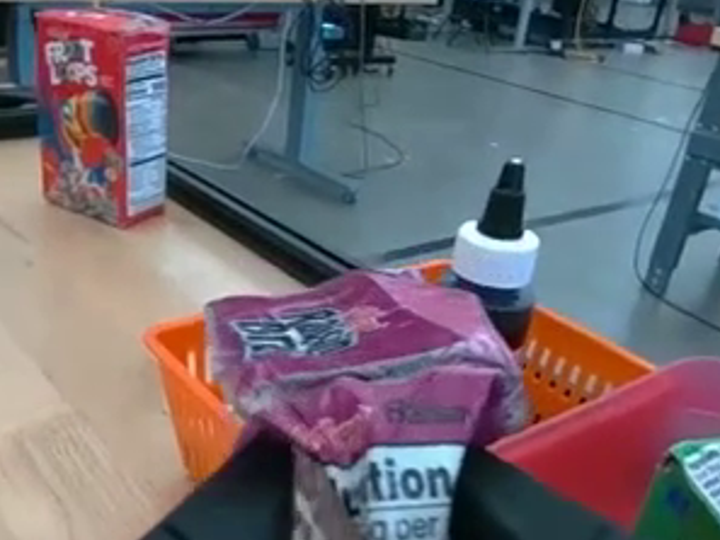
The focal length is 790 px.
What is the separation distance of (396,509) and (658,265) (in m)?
2.817

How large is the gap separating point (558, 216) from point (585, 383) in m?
3.070

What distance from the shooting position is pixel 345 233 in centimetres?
280.6

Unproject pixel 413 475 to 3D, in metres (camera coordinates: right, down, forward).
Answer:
(0.006, 0.023, 0.086)

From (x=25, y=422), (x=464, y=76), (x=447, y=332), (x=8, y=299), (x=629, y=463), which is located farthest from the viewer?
(x=464, y=76)

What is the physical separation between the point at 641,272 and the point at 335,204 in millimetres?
1125

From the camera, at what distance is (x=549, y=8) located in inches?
243.33

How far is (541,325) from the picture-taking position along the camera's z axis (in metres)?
0.322

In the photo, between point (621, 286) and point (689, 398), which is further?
point (621, 286)

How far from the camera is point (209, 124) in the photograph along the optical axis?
12.643ft

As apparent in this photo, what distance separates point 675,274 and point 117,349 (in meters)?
2.790

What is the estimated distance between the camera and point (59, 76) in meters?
0.461

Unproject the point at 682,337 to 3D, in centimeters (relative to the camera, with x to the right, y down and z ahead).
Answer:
(94.2, 20.6, 241.3)

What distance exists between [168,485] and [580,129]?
4.620 m

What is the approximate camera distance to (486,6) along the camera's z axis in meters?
6.281

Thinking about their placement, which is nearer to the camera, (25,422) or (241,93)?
(25,422)

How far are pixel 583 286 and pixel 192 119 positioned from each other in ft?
7.082

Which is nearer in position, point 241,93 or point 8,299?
point 8,299

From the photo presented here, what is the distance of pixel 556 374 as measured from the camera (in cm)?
31.7

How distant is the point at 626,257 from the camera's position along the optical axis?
9.706 ft

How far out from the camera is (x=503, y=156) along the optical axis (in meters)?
3.954

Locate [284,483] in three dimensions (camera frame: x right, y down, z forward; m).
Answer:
(-0.008, 0.023, 0.084)

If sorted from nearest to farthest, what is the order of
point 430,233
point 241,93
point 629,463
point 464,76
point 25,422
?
point 629,463 < point 25,422 < point 430,233 < point 241,93 < point 464,76
